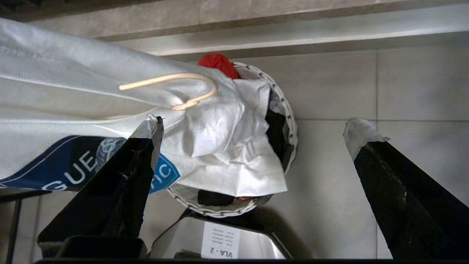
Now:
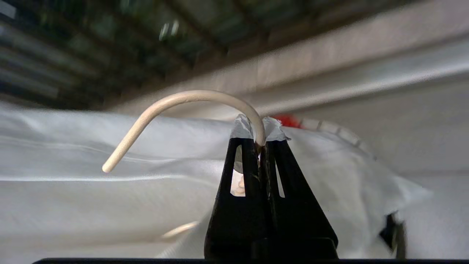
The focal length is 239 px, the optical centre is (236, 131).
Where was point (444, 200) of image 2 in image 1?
[333, 139]
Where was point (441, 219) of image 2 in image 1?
[328, 153]
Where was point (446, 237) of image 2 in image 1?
[328, 165]
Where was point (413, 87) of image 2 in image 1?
[332, 48]
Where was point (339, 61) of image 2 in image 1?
[275, 12]
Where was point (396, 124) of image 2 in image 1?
[314, 78]
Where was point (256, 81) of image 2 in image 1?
[199, 18]
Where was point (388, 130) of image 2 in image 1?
[307, 82]
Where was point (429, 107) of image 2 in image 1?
[339, 66]
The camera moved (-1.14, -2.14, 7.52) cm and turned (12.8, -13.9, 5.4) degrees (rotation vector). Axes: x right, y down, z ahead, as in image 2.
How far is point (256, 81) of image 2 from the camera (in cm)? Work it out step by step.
Match in image 1: (199, 18)
Lens distortion: small
Without the rotation = (199, 18) rotated by (-12.8, 13.9, -5.4) degrees = (251, 80)
Parallax in x = 251 - 256 = -5 px, too small to triangulate
Depth ~ 67.4 cm
